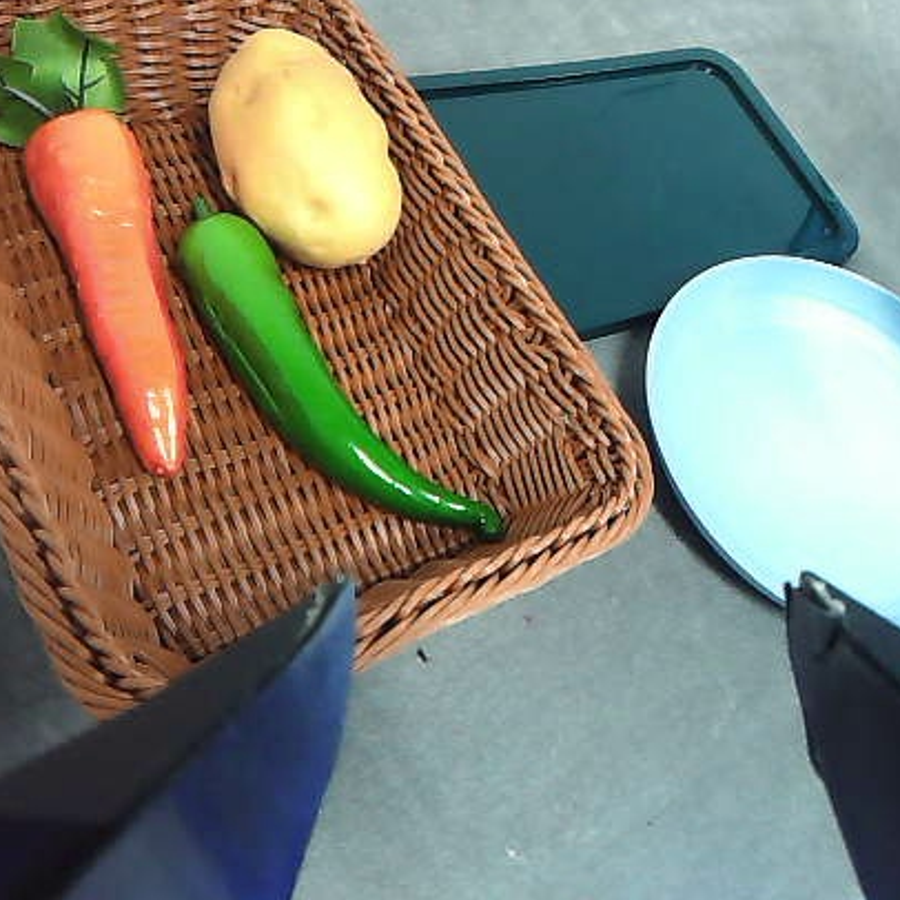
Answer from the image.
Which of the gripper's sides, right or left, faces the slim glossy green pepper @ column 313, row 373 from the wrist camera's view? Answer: left
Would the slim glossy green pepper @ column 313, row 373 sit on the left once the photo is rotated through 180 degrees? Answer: no
